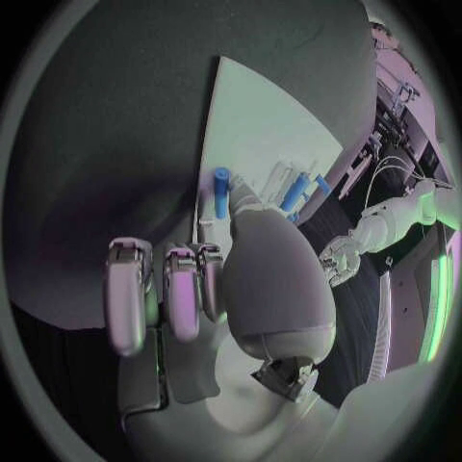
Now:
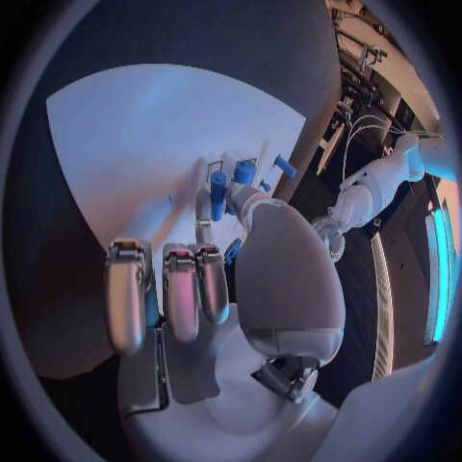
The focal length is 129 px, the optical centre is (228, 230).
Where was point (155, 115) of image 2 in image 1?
[271, 121]
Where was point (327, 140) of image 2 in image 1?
[354, 167]
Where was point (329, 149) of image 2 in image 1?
[354, 176]
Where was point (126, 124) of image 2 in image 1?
[256, 118]
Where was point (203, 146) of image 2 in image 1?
[283, 154]
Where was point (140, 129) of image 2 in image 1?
[261, 126]
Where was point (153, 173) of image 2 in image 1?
[253, 160]
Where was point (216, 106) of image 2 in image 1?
[298, 129]
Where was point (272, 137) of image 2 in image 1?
[319, 159]
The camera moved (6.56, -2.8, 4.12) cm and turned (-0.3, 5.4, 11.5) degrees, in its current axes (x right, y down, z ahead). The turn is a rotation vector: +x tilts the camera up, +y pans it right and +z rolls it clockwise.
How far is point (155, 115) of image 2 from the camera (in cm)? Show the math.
Same point in image 1: (271, 121)
Lens distortion: too large to triangulate
Depth ≈ 6.9 cm
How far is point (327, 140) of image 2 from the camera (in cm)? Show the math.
Same point in image 1: (354, 167)
Lens distortion: too large to triangulate
Depth ≈ 102.8 cm
